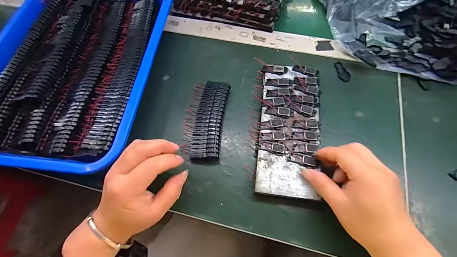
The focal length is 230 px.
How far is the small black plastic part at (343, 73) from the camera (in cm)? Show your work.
Edge pixels: (334, 63), (349, 81)
Real size ≈ 3.8 cm
Apparent size = √((349 - 334)² + (81 - 63)²) = 23 px
Distance = focal length × real size / apparent size = 230 × 3.8 / 23 = 38.0 cm
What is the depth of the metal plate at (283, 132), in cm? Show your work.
Edge pixels: (290, 66), (286, 197)
Real size ≈ 17.9 cm
Apparent size = √((290 - 286)² + (197 - 66)²) = 131 px
Distance = focal length × real size / apparent size = 230 × 17.9 / 131 = 31.4 cm
